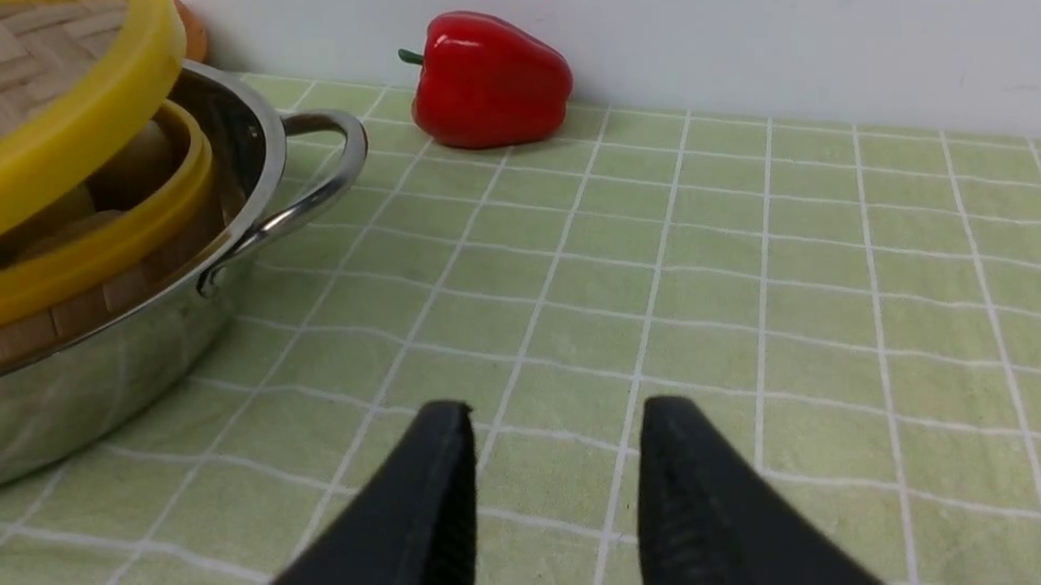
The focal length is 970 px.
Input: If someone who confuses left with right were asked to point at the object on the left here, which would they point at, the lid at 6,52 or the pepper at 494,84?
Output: the pepper
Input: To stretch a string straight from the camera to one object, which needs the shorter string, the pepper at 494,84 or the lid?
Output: the lid
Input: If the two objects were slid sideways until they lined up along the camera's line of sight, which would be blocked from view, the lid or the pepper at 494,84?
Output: the pepper
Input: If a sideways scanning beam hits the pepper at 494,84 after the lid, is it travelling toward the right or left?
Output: right
